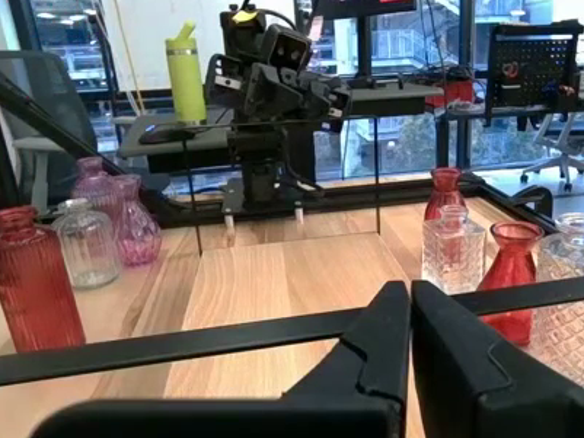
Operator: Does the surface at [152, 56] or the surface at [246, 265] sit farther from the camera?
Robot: That's the surface at [152, 56].
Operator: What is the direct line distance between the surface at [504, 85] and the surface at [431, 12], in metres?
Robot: ~1.59 m
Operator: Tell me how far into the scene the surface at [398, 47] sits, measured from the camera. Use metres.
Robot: Estimated at 3.56 m.
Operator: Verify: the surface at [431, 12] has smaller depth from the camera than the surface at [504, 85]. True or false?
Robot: False.
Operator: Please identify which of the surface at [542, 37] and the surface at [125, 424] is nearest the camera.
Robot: It looks like the surface at [125, 424] is nearer.
